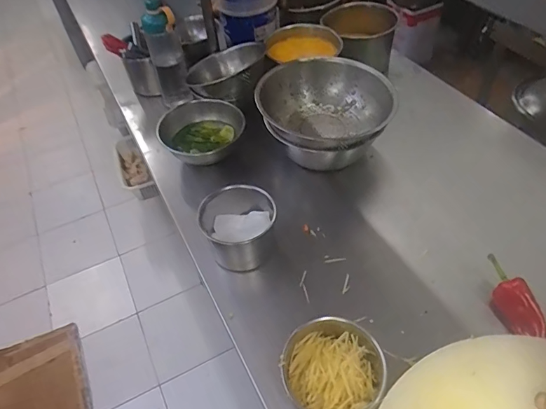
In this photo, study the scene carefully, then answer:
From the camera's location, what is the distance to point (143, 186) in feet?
5.350

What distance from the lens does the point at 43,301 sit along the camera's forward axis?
157.1 cm

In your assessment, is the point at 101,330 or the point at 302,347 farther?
the point at 101,330

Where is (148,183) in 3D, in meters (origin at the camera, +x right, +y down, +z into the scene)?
(-0.482, -0.080, 1.623)

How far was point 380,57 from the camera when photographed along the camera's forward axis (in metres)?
0.986

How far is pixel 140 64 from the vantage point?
0.947m

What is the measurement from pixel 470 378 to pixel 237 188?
16.18 inches

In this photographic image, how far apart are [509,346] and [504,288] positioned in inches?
5.85

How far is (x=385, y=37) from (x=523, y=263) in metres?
0.583

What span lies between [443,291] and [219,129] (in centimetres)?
51.5

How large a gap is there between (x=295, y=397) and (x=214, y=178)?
46.4 cm

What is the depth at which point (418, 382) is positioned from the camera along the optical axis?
17.31 inches

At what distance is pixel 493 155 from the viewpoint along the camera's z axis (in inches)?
30.77

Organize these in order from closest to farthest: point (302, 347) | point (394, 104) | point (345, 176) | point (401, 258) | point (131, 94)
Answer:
point (302, 347), point (401, 258), point (394, 104), point (345, 176), point (131, 94)

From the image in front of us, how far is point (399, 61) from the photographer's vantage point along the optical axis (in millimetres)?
1023

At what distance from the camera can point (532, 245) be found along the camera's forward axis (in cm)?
67.8

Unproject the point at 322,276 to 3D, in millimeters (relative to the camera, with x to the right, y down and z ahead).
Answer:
(78, 113, 656)

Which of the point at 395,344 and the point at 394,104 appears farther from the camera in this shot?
the point at 394,104

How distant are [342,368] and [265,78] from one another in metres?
0.557

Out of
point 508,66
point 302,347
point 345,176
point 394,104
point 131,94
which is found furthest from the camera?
point 508,66

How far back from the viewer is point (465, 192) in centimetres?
75.7

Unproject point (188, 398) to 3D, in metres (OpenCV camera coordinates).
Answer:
(-0.272, 0.622, 1.340)

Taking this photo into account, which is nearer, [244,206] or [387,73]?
[244,206]
